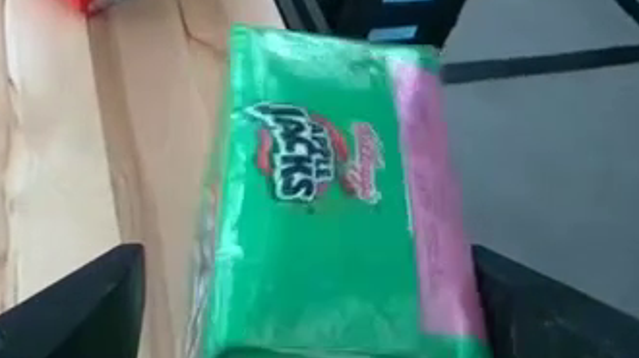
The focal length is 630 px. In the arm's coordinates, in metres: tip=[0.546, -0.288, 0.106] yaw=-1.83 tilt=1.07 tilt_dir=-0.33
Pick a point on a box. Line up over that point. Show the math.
Box: at (332, 248)
Where the gripper would land: (307, 275)
Error right in the image ≈ 0.000 m
Error up in the image ≈ -0.007 m, after correcting for the viewing angle (in raw pixels, the point is above the landing spot)
Image right, in the arm's axes = (cos(yaw), sin(yaw)) = (cos(-1.83), sin(-1.83)) = (-0.256, -0.967)
Image up, in the arm's axes = (-sin(yaw), cos(yaw)) = (0.967, -0.256)
Move = error right · image right + error up · image up = 0.000 · (-0.256, -0.967) + (-0.007) · (0.967, -0.256) = (-0.007, 0.002) m
New position = tip + move = (0.546, -0.288) + (-0.007, 0.002) = (0.539, -0.286) m
Distance to move = √((-0.007)² + 0.002²) = 0.007 m
Lined up to begin with (within 0.02 m)? 0.007 < 0.02, so yes
